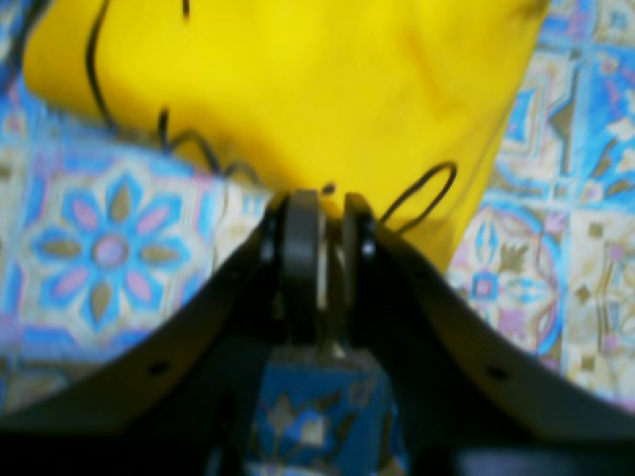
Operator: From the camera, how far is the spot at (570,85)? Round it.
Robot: Roughly 0.19 m.
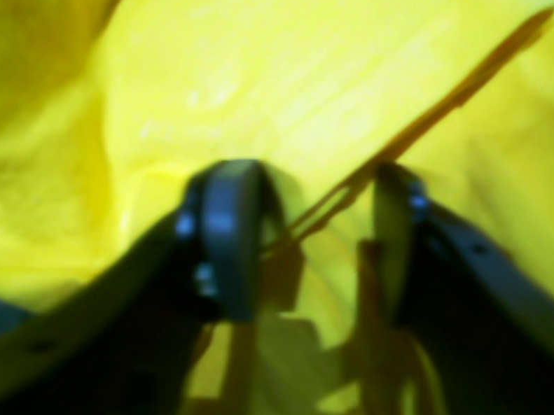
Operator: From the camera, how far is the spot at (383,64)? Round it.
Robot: Roughly 0.12 m.
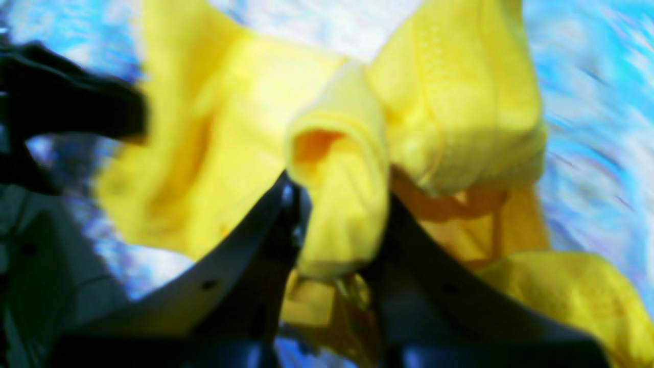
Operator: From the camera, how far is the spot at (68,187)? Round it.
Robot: Roughly 0.30 m.
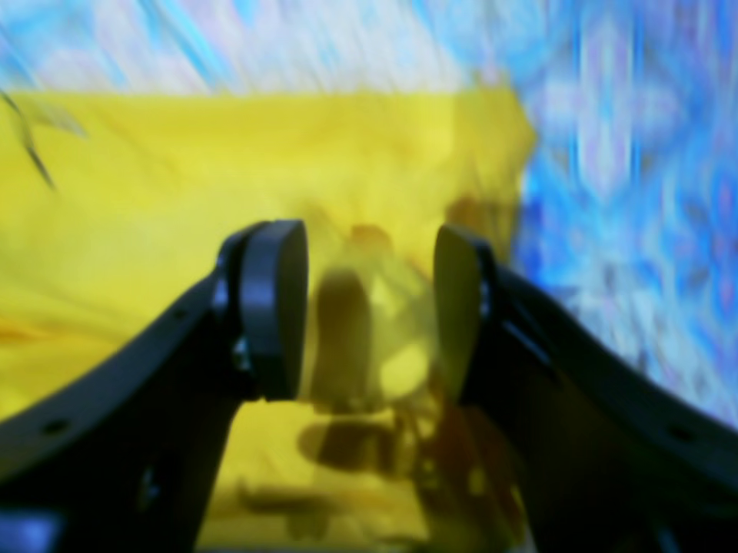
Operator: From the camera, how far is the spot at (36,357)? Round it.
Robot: Roughly 0.20 m.
